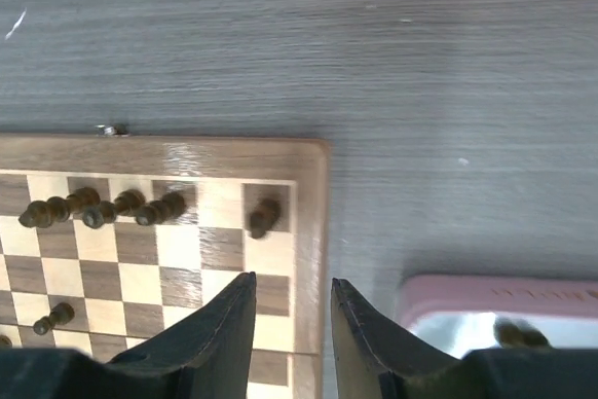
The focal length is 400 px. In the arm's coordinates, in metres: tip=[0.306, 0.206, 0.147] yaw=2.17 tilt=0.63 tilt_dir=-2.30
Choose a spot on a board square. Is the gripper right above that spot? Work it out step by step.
Board square: pixel (25, 268)
Spot straight below the gripper: (324, 222)
Offset right in the picture ≈ -0.220 m
Offset up in the picture ≈ -0.044 m
Picture right, in the arm's axes = (cos(yaw), sin(yaw)) = (cos(2.17), sin(2.17)) = (-0.564, 0.826)
Picture up, in the arm's axes = (-sin(yaw), cos(yaw)) = (-0.826, -0.564)
Move = offset right · picture right + offset up · picture up = -0.220 · (-0.564, 0.826) + (-0.044) · (-0.826, -0.564) = (0.160, -0.157) m
New position = tip + move = (0.306, 0.206) + (0.160, -0.157) = (0.466, 0.049) m
Length of the move = √(0.160² + (-0.157)²) = 0.224 m
Lined up (within 0.02 m)? 0.224 ≥ 0.02, so no
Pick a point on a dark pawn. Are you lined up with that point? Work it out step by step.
Dark pawn: pixel (62, 314)
Spot straight below the gripper: (324, 222)
Offset right in the picture ≈ -0.188 m
Offset up in the picture ≈ -0.074 m
Picture right, in the arm's axes = (cos(yaw), sin(yaw)) = (cos(2.17), sin(2.17)) = (-0.564, 0.826)
Picture up, in the arm's axes = (-sin(yaw), cos(yaw)) = (-0.826, -0.564)
Move = offset right · picture right + offset up · picture up = -0.188 · (-0.564, 0.826) + (-0.074) · (-0.826, -0.564) = (0.167, -0.114) m
New position = tip + move = (0.306, 0.206) + (0.167, -0.114) = (0.473, 0.092) m
Length of the move = √(0.167² + (-0.114)²) = 0.202 m
Lined up (within 0.02 m)? 0.202 ≥ 0.02, so no
